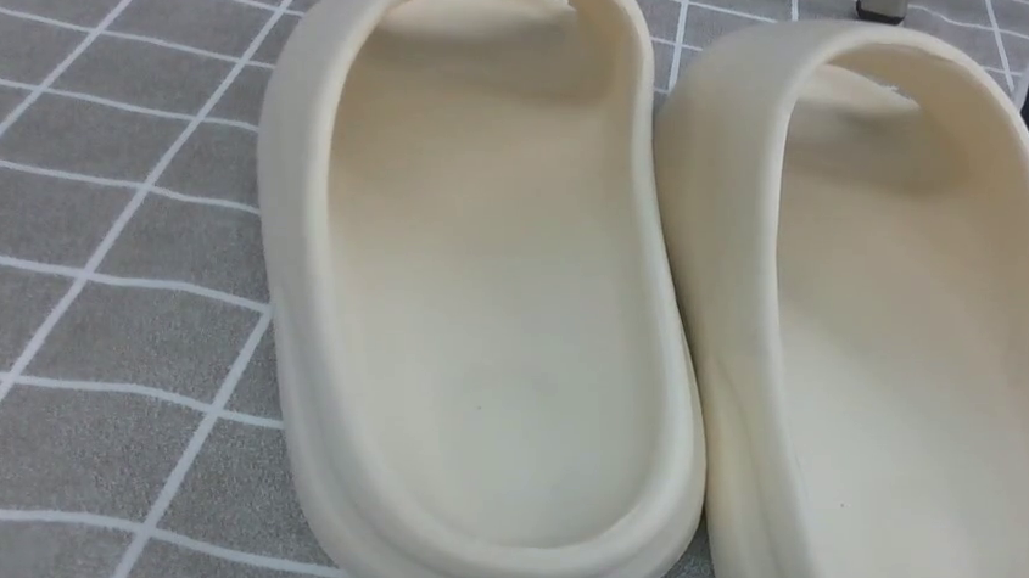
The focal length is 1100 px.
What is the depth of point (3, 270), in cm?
28.8
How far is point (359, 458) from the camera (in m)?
0.22
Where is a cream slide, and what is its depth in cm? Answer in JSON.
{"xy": [492, 416], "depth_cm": 25.5}
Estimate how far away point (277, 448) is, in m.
0.26
